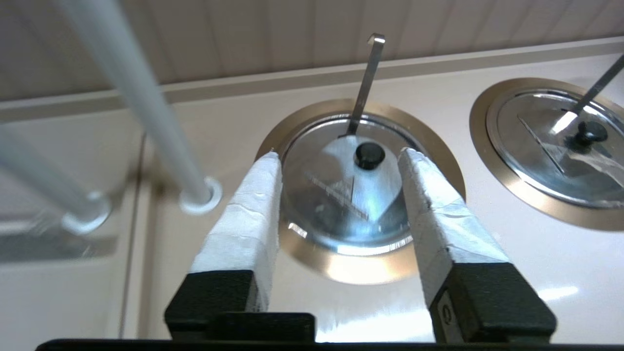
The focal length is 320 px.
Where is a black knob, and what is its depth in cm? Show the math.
Position in the image: (368, 155)
Opposite edges: (358, 165), (379, 145)
Span in pixels = sqrt((379 - 358)^2 + (165 - 145)^2) = 29 px
Actual span ≈ 4.4 cm
Depth = focal length * actual span / span in pixels = 320 * 4.4 / 29 = 48.6 cm
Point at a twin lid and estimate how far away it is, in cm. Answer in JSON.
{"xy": [536, 151], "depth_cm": 49.5}
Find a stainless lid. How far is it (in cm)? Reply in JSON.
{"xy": [341, 204], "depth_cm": 44.8}
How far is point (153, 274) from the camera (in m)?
0.385
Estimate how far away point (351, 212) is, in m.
0.441
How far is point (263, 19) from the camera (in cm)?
49.9
